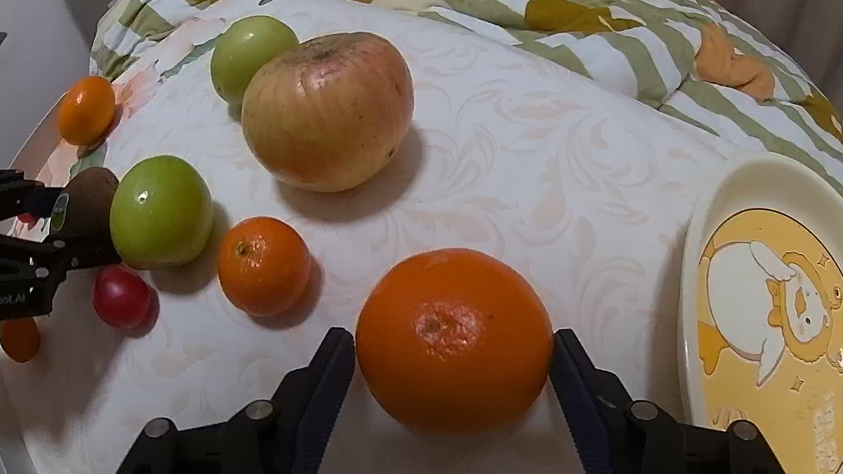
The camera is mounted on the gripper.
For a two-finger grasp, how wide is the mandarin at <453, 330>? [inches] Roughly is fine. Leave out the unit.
2
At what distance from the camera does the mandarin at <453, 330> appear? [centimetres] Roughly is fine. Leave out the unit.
9
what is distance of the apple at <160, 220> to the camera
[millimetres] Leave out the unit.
112
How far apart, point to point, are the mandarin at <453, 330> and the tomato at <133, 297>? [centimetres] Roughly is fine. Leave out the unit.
14
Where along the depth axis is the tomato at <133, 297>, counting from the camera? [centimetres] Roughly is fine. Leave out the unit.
12
